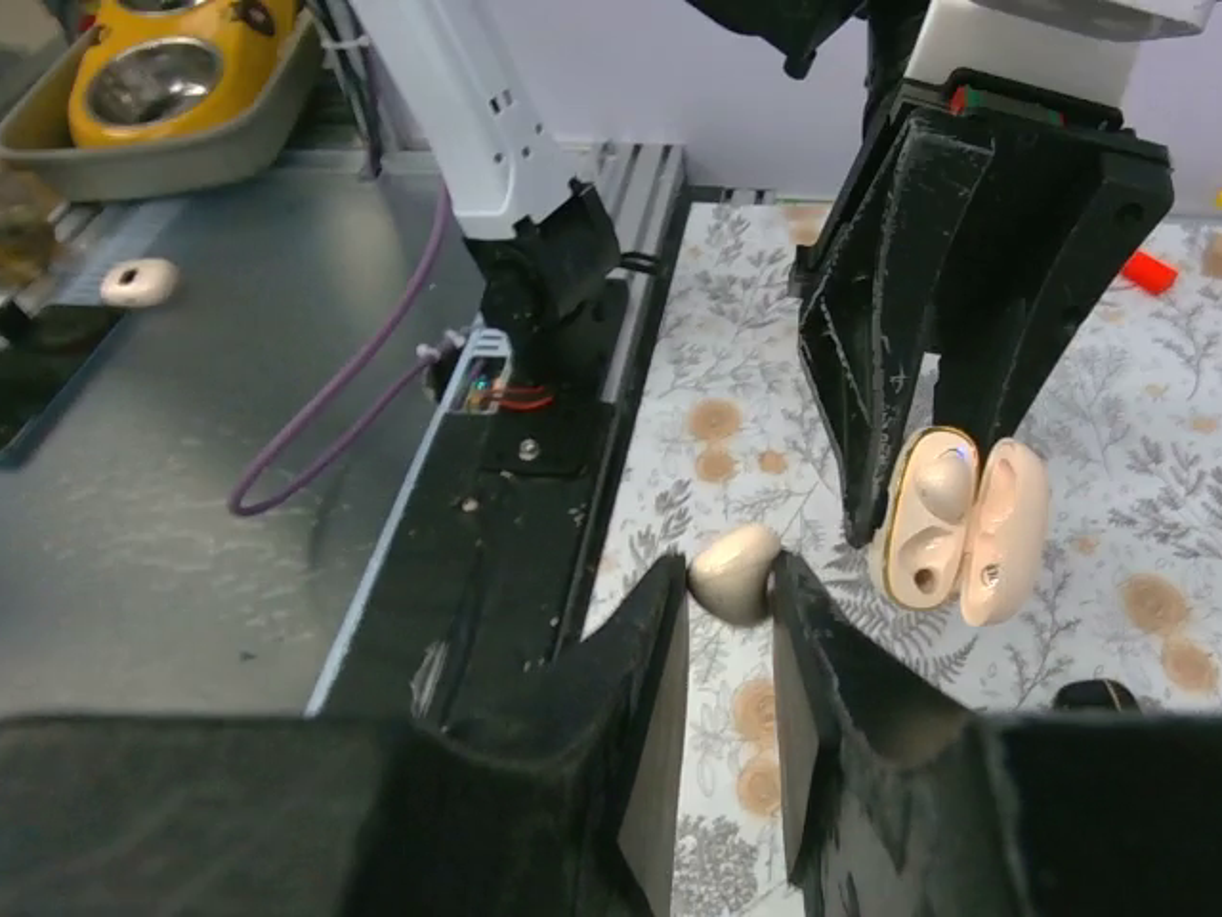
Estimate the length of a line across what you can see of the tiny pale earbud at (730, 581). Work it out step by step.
Physical span: about 1.6 cm
Opposite edges: (723, 620), (740, 528)
Span in the image = sqrt((740 - 723)^2 + (620 - 528)^2) = 94 px
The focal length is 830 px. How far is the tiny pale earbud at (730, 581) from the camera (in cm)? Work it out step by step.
Depth = focal length * physical span / span in the image = 830 * 1.6 / 94 = 14.1 cm
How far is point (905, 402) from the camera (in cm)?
23.8
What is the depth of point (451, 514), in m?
0.542
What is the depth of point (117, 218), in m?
0.769
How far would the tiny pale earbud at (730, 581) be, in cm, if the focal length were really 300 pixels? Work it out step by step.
Depth = focal length * physical span / span in the image = 300 * 1.6 / 94 = 5.1 cm
